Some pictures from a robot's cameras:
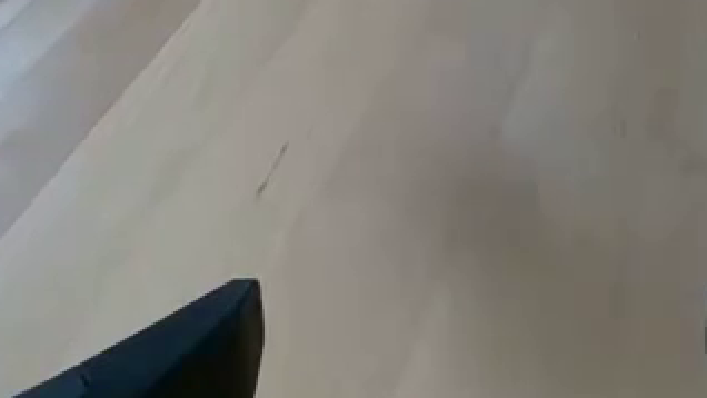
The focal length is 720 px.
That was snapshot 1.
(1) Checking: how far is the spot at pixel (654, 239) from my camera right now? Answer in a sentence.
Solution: I'd say 19.6 cm.
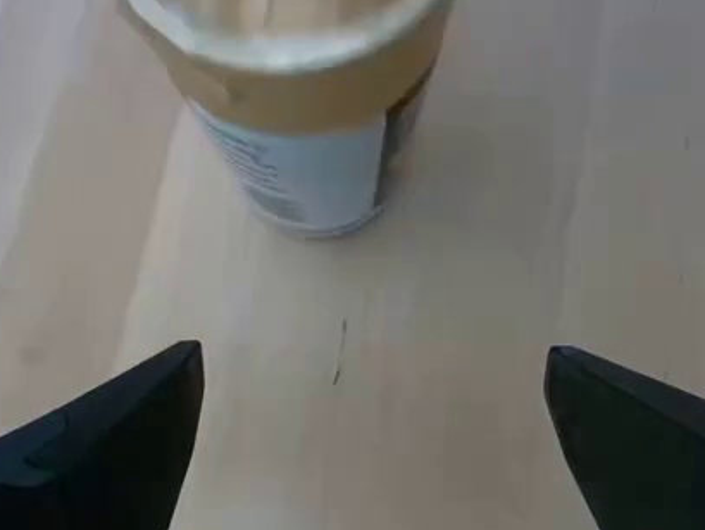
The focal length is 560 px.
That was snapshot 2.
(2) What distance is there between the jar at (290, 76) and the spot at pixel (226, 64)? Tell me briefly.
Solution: Close to 1.0 cm.
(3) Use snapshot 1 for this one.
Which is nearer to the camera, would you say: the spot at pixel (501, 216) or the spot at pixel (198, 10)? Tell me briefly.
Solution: The spot at pixel (501, 216), by the look of it.
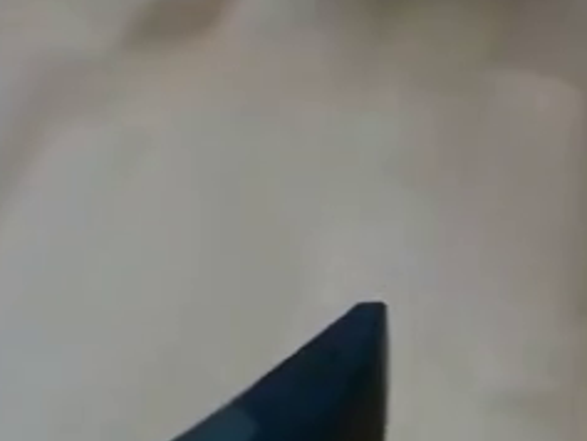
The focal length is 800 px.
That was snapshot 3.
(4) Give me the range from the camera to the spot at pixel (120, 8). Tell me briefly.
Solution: Around 44.7 cm.
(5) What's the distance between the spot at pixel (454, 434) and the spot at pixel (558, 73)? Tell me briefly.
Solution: Approximately 18.4 cm.
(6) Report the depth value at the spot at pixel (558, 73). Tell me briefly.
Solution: Depth: 35.1 cm.
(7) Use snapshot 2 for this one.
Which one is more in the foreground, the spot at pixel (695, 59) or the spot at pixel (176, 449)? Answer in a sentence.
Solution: That would be the spot at pixel (176, 449).
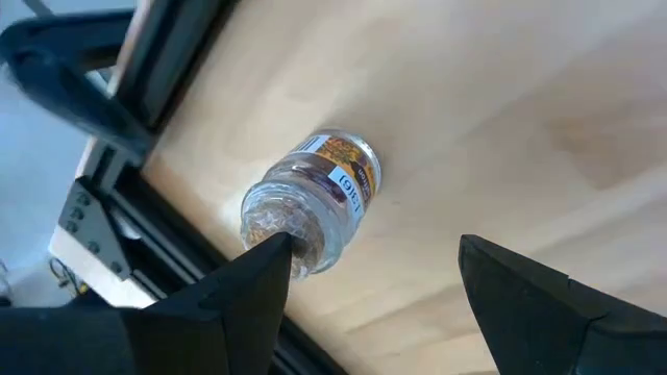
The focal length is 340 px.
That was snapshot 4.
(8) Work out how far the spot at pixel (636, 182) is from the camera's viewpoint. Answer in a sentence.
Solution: Its depth is about 11.5 cm.
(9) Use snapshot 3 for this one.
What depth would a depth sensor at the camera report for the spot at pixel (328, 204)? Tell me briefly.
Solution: 32.4 cm.
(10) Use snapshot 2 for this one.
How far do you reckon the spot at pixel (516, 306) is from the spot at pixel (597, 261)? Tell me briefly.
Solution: Looks like 3.1 cm.
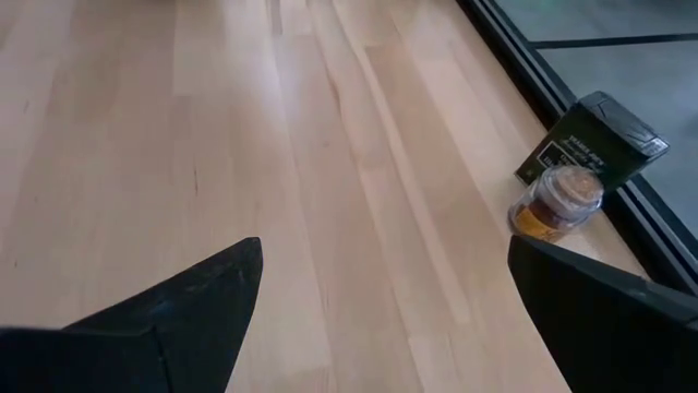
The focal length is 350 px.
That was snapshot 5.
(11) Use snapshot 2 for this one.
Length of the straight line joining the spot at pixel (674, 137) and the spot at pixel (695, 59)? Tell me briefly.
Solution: Looks like 3.0 cm.
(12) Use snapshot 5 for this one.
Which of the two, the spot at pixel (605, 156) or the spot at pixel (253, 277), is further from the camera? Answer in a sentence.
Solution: I think the spot at pixel (605, 156).
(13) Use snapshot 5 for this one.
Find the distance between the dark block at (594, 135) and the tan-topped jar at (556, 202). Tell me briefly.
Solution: Looks like 5.2 cm.
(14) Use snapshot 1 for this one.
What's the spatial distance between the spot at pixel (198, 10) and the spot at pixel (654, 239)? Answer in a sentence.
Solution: They're about 20.1 cm apart.
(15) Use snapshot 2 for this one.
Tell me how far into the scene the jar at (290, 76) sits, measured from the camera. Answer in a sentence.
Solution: The jar at (290, 76) sits about 8.5 cm away.
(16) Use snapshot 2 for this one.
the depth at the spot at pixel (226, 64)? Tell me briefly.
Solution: 8.3 cm from the camera.
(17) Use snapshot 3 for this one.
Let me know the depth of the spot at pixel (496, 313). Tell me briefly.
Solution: Depth: 27.4 cm.
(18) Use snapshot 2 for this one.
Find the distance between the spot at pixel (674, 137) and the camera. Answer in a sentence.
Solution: The depth is 19.6 cm.
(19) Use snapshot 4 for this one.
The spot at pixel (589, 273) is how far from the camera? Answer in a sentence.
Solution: I'd say 13.8 cm.
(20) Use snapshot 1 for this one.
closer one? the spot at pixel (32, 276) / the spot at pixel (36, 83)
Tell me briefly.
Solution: Looks like the spot at pixel (32, 276).
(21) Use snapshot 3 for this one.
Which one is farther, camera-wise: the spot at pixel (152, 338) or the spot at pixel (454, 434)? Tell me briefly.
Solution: Probably the spot at pixel (152, 338).
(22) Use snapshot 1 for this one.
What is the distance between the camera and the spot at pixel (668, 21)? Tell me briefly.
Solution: About 25.0 cm from the camera.
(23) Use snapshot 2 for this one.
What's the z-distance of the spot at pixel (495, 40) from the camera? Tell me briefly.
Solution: Somewhere near 20.3 cm.
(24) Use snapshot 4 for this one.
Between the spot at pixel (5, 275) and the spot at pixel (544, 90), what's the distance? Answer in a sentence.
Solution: I'd say 415.2 cm.
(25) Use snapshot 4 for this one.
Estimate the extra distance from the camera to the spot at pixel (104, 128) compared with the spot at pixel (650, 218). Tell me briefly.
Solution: By about 3.1 cm.
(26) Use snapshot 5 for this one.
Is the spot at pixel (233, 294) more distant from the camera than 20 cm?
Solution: No
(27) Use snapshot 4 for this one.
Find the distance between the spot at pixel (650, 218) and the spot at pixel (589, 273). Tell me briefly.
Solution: Somewhere around 3.1 cm.
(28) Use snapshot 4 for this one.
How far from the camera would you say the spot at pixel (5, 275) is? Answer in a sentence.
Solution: The spot at pixel (5, 275) sits about 292.2 cm away.
